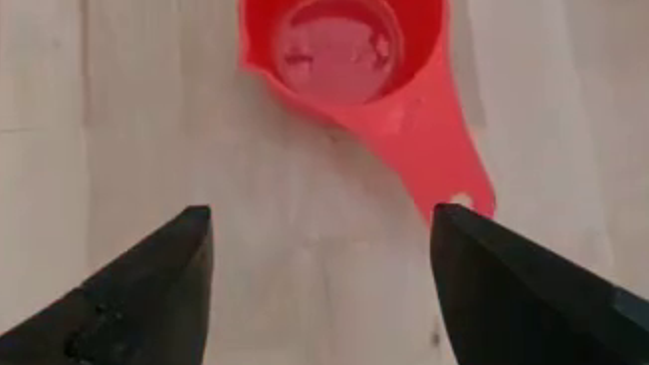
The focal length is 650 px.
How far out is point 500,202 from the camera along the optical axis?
0.30 metres

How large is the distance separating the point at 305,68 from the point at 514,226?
0.12 m

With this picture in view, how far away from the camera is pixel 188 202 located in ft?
0.97

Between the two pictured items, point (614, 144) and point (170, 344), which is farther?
point (614, 144)

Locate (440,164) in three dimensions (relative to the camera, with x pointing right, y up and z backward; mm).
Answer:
(44, 7, -254)

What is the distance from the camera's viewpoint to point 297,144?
300mm

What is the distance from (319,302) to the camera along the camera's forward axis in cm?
29.1

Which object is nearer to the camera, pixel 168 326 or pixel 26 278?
pixel 168 326

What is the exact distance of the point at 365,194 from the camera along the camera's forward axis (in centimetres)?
29.8

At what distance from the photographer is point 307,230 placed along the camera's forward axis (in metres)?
0.29

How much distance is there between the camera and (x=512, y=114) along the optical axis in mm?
305

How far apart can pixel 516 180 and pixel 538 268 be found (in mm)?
225

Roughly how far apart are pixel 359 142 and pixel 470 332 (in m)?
0.21

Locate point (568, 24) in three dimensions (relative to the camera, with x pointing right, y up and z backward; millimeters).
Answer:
(115, 75, -312)

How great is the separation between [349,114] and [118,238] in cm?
12.4

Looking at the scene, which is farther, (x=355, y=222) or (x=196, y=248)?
(x=355, y=222)

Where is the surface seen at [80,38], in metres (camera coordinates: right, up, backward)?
(-0.120, 0.070, -0.304)

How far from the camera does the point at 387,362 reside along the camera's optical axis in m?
0.29

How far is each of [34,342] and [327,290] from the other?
0.771 ft

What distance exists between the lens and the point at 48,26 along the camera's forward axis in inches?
11.98

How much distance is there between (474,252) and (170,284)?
4.2cm
